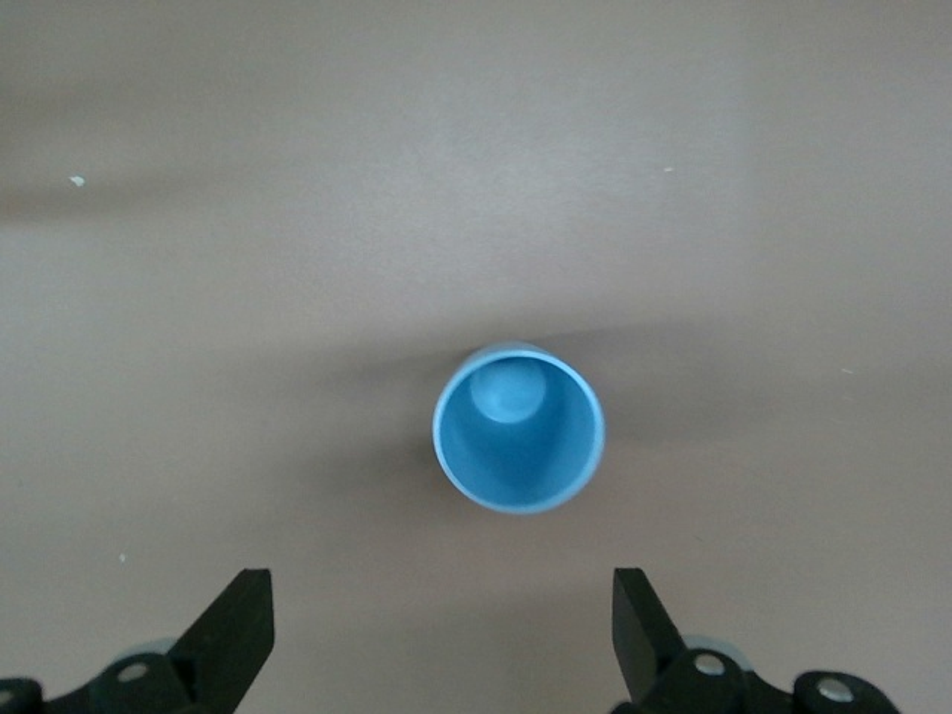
Question: How far in the gripper's pointing direction does the blue cup located at (516, 417) lie beyond the fingertips? Reply in plain English.
Answer: In the gripper's forward direction, the gap from the tips to the blue cup located at (516, 417) measures 215 mm.

Question: Estimate how far the blue cup located at (516, 417) sits to the left or right of the gripper tips. Reply in plain English.
Answer: In the left-right direction, the blue cup located at (516, 417) is displaced from the claw by 34 mm to the right.

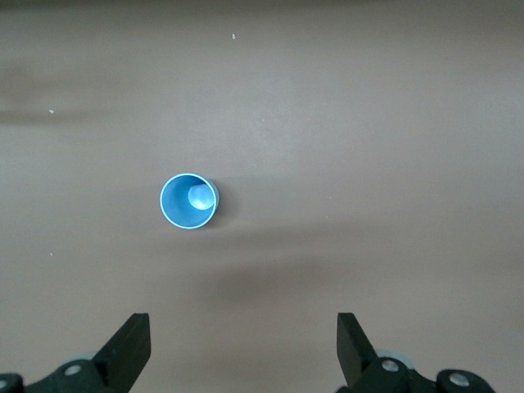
Question: How far in the gripper's pointing direction does the blue cup located at (188, 196) lie beyond the fingertips? Reply in plain English.
Answer: In the gripper's forward direction, the gap from the tips to the blue cup located at (188, 196) measures 385 mm.

Question: Estimate how far the blue cup located at (188, 196) sits to the left or right of the gripper tips. Reply in plain English.
Answer: In the left-right direction, the blue cup located at (188, 196) is displaced from the claw by 120 mm to the left.

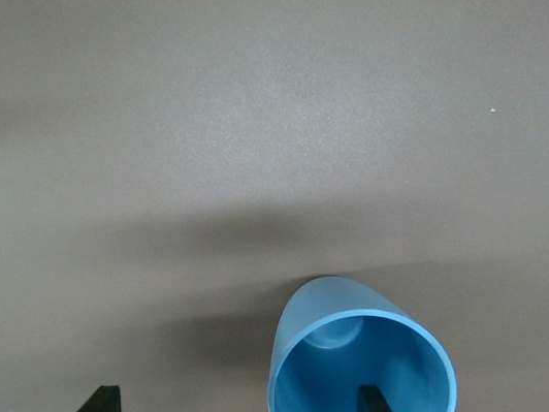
Question: How far in the gripper's pointing direction does the blue cup located at (343, 337) lie beyond the fingertips? Reply in plain English.
Answer: In the gripper's forward direction, the gap from the tips to the blue cup located at (343, 337) measures 109 mm.

Question: Estimate how far the blue cup located at (343, 337) sits to the left or right of the gripper tips. Reply in plain English.
Answer: In the left-right direction, the blue cup located at (343, 337) is displaced from the claw by 63 mm to the right.

